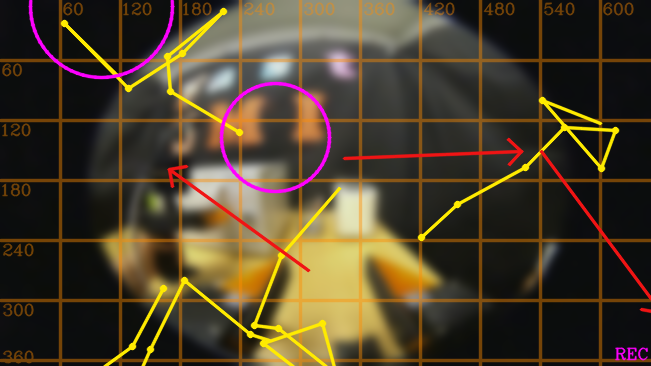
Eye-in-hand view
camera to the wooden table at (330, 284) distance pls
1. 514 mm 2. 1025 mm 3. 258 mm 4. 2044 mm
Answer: 3
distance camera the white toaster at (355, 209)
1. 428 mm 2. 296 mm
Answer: 1
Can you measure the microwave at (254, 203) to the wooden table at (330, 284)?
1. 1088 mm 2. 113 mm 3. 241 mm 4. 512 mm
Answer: 3
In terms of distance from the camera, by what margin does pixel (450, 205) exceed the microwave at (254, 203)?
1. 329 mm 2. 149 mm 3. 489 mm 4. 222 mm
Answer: 4
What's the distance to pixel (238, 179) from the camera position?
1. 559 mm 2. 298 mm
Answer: 2
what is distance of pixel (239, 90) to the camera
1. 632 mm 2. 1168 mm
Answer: 1
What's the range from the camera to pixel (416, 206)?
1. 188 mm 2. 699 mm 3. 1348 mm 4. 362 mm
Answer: 2
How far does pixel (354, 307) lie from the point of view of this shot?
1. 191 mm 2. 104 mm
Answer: 1
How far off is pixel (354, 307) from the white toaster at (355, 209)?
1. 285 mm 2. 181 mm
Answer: 1
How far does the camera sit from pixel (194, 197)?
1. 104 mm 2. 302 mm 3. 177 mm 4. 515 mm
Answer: 2
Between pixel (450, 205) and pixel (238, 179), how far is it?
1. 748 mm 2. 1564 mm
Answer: 1
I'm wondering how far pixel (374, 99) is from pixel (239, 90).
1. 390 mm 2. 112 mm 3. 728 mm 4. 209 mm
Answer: 3
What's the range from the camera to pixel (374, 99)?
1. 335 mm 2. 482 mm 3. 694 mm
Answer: 3
